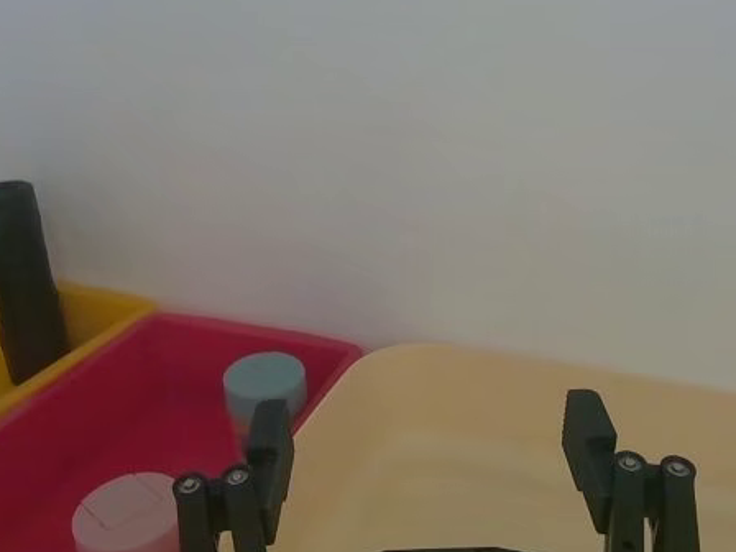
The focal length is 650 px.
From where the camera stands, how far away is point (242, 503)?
141 mm

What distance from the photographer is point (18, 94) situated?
0.505 metres

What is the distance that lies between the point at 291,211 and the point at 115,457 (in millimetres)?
209

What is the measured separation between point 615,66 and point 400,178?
0.471 ft

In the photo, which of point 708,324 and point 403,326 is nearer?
point 708,324

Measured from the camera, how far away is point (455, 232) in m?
0.412

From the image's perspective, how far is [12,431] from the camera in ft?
1.259

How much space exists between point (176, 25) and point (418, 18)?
0.559 ft

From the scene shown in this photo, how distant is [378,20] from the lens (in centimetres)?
37.7

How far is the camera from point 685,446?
388 mm

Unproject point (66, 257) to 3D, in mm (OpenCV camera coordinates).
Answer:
(-251, -15, 551)

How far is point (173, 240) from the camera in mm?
504

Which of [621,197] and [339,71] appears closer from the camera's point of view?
[621,197]

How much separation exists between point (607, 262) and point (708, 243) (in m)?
0.056

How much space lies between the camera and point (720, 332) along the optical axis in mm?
365

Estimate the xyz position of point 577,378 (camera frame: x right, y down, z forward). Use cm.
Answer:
(13.3, 6.5, 40.1)

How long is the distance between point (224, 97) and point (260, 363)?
18.2cm

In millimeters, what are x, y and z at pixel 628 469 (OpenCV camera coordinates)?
(59, 44, 142)

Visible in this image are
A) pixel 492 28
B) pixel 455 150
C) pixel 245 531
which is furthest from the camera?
pixel 455 150

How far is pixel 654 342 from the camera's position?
0.383 meters

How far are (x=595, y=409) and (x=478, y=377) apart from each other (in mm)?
263

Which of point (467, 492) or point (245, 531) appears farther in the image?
point (467, 492)

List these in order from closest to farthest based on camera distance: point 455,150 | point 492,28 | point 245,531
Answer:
point 245,531 → point 492,28 → point 455,150
